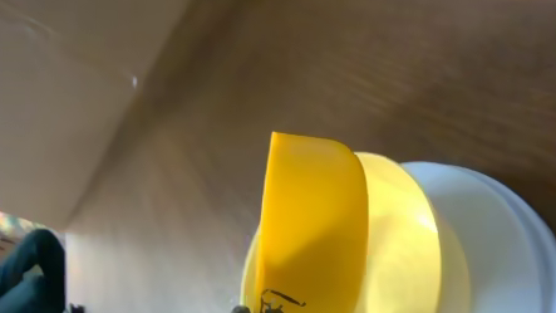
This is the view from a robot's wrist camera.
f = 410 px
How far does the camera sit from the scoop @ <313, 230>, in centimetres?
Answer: 12.0 cm
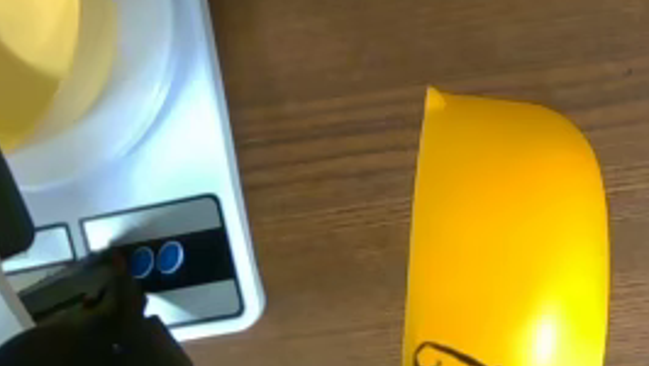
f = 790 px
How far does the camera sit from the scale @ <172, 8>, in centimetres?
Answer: 34.4 cm
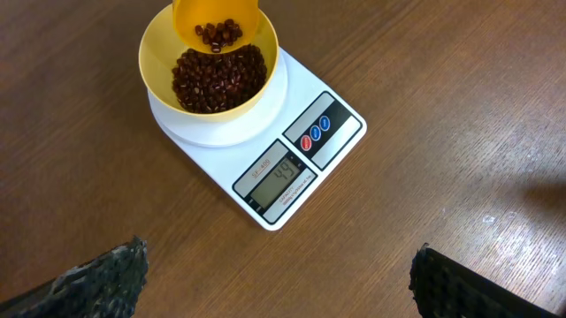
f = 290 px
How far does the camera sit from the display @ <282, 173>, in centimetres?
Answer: 28.7 cm
